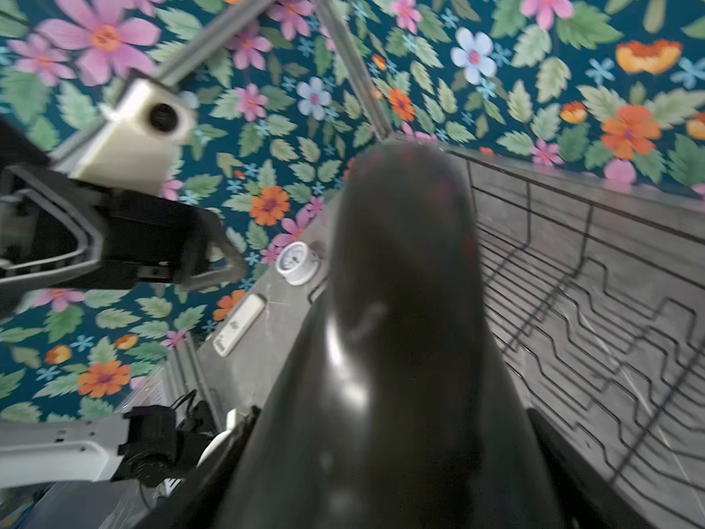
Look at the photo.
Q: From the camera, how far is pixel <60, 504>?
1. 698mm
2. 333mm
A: 1
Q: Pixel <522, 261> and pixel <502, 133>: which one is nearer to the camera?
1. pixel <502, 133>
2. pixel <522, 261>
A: 2
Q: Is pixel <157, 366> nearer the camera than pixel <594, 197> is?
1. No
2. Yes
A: 1
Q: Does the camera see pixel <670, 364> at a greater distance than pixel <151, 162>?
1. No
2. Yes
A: 2
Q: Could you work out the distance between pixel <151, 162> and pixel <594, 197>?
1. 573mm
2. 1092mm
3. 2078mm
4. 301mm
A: 1
